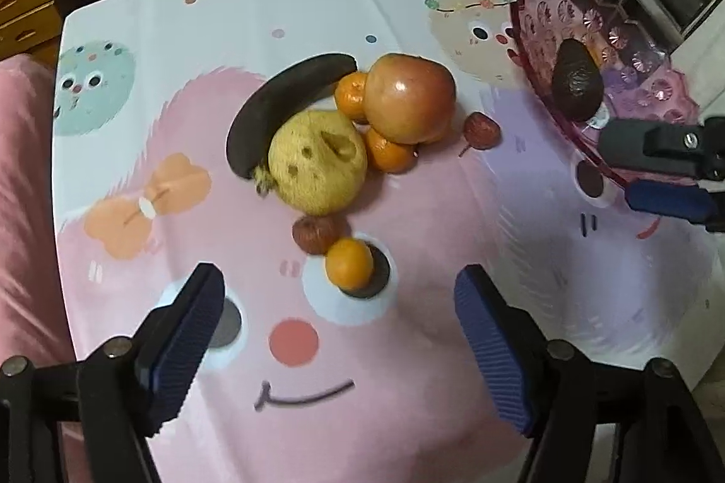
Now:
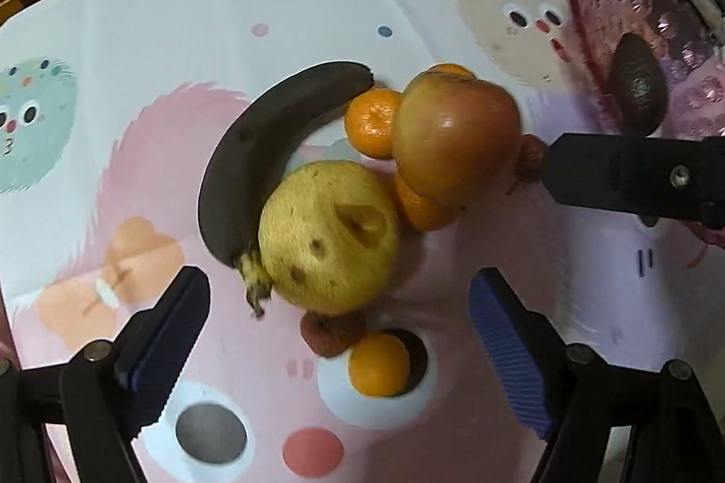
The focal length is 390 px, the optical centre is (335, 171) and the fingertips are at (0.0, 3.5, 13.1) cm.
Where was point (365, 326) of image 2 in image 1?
[340, 231]
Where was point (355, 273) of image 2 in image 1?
[332, 173]
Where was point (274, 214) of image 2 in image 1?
[280, 136]
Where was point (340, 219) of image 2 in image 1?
[323, 140]
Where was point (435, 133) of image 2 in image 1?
[391, 92]
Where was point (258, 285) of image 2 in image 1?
[265, 181]
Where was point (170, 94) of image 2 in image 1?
[209, 73]
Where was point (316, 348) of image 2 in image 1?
[302, 242]
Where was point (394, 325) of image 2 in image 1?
[363, 239]
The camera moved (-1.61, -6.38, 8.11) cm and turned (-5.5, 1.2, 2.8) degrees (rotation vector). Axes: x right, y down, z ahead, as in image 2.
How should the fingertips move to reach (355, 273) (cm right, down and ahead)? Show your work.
In image 1: (332, 173)
Lens distortion: small
Corrected for the turn = (332, 173) rotated by (5.5, -1.2, -2.8) degrees = (323, 136)
Disparity in y = 136 - 273 = -137 px
Pixels from centre = 136 - 171 = -35 px
Depth = (focal length * move down - pixels from centre * move ahead) / disparity = (390 * (-6.38) - (-35) * 8.11) / (-137) = (-2488.2 - (-283.85)) / (-137) = -2204.35 / (-137) = 16.1 cm
Right of the camera = (x - centre x) * depth / focal length = (355 - 335) * 16.1 / 390 = 0.8 cm
Down from the camera = (y - centre y) * depth / focal length = (273 - 171) * 16.1 / 390 = 4.2 cm
From the fingertips = (right, down, depth) - fingertips = (0.8, 4.2, 16.1) - (0.0, 3.5, 13.1) = (0.8, 0.7, 3.0) cm
Is that point where the fingertips would close? no
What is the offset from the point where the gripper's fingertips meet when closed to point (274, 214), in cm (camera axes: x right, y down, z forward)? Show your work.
In image 1: (280, 136)
Lens distortion: small
Corrected for the turn = (280, 136) rotated by (5.5, -1.2, -2.8) degrees = (268, 101)
Disparity in y = 101 - 214 = -113 px
Pixels from centre = 101 - 171 = -70 px
Depth = (focal length * move down - pixels from centre * move ahead) / disparity = (390 * (-6.38) - (-70) * 8.11) / (-113) = (-2488.2 - (-567.7)) / (-113) = -1920.5 / (-113) = 17.0 cm
Right of the camera = (x - centre x) * depth / focal length = (274 - 335) * 17.0 / 390 = -2.7 cm
Down from the camera = (y - centre y) * depth / focal length = (214 - 171) * 17.0 / 390 = 1.9 cm
From the fingertips = (right, down, depth) - fingertips = (-2.7, 1.9, 17.0) - (0.0, 3.5, 13.1) = (-2.7, -1.6, 3.9) cm
Is that point where the fingertips would close? no
